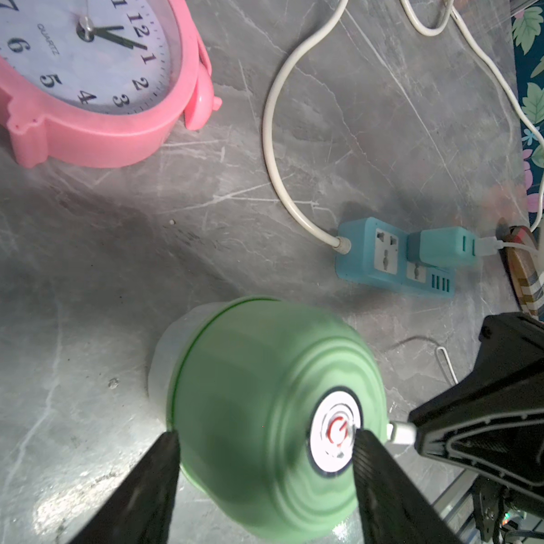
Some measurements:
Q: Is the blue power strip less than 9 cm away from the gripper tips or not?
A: nope
